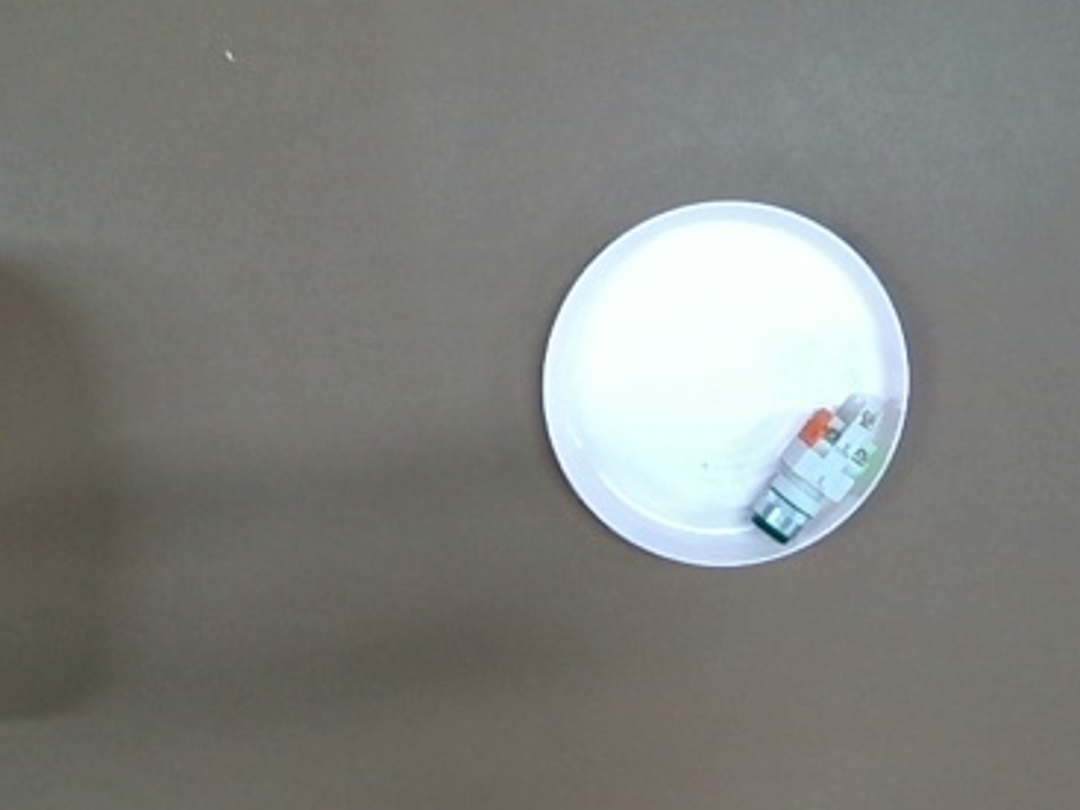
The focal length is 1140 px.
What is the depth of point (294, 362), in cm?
59.4
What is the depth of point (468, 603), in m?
0.621
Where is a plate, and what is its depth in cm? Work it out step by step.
Location: (732, 318)
Endpoints: (544, 384), (908, 384)
Size in pixels = 908 − 544 = 364 px
Physical size ≈ 18.4 cm
Distance from the camera = focal length × physical size / size in pixels = 1140 × 18.4 / 364 = 57.6 cm
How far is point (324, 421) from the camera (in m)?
0.601
